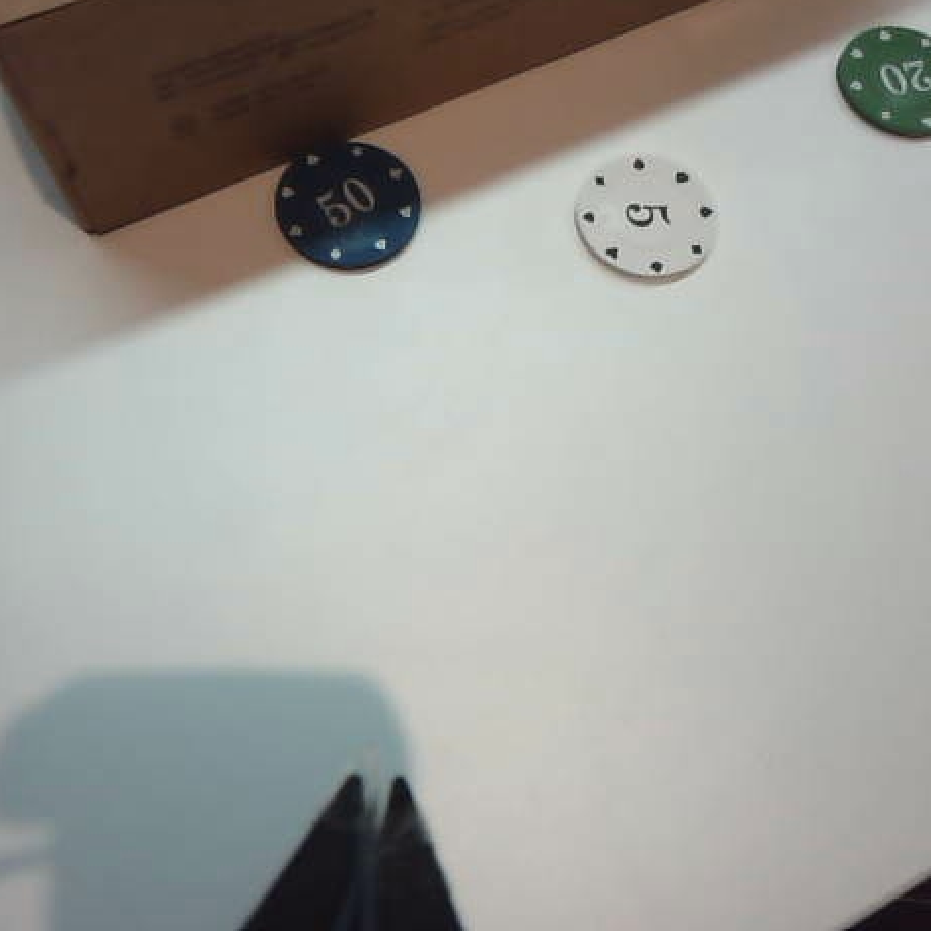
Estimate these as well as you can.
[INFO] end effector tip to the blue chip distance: 18.1cm.
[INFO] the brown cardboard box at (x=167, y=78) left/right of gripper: Left.
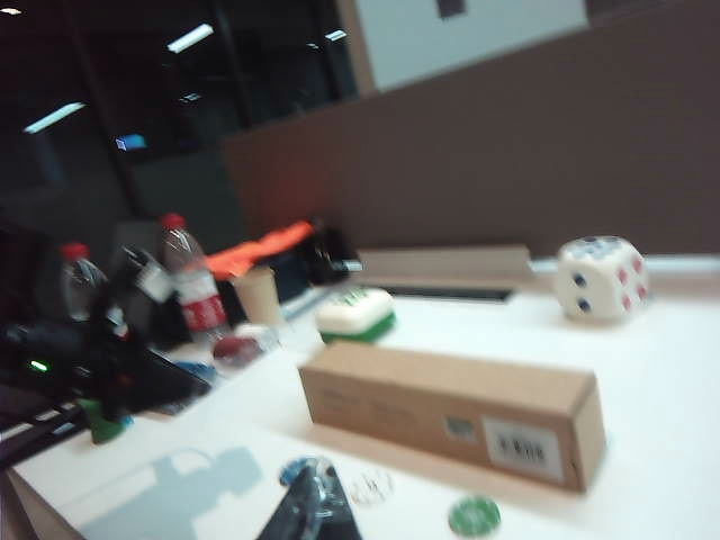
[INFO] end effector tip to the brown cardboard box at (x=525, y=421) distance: 32.8cm.
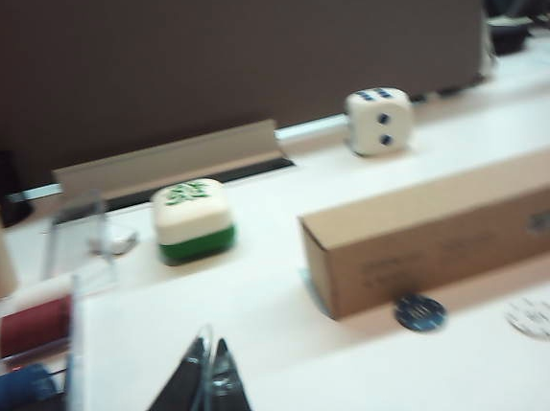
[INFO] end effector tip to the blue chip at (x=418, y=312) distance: 29.4cm.
